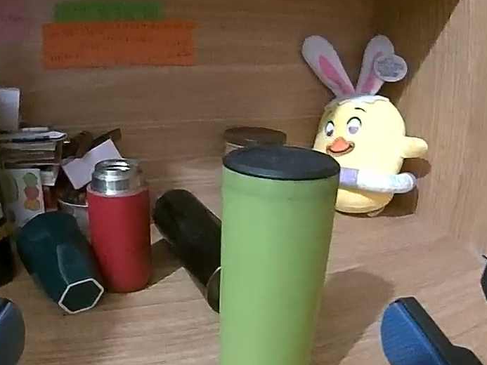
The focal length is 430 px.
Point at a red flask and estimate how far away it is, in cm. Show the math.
Location: (116, 192)
Opposite edges: (90, 226), (149, 225)
Span in pixels = sqrt((149 - 90)^2 + (226 - 225)^2) = 59 px
Physical span: about 5.7 cm
Distance from the camera = focal length * physical span / span in pixels = 430 * 5.7 / 59 = 41.5 cm
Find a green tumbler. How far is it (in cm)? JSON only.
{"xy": [280, 192], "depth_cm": 21.1}
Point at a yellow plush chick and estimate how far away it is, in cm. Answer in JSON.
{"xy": [362, 133], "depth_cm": 57.5}
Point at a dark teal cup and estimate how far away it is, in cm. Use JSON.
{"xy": [57, 256], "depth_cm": 38.1}
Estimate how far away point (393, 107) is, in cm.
59.3
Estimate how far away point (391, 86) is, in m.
0.648
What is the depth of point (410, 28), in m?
0.582
